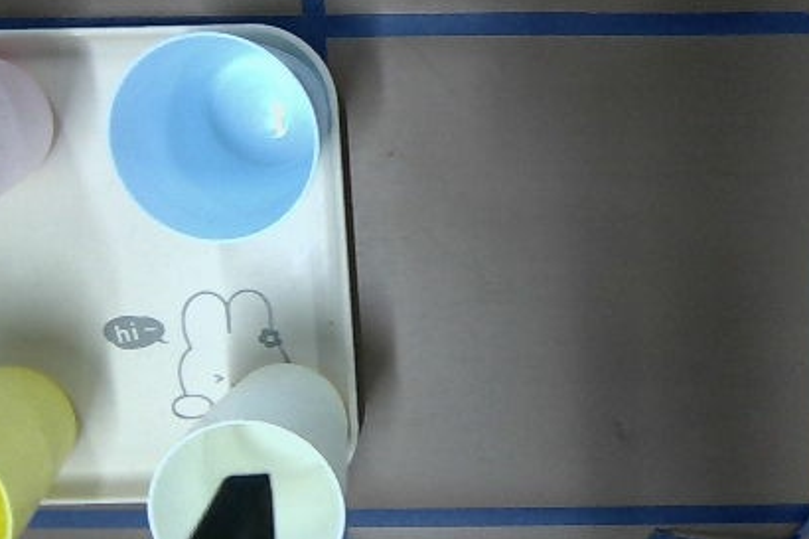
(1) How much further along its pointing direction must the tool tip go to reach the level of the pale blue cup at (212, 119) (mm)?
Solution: The pale blue cup at (212, 119): 256mm.
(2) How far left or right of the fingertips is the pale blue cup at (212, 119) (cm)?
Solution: Looks like 13.9cm left.
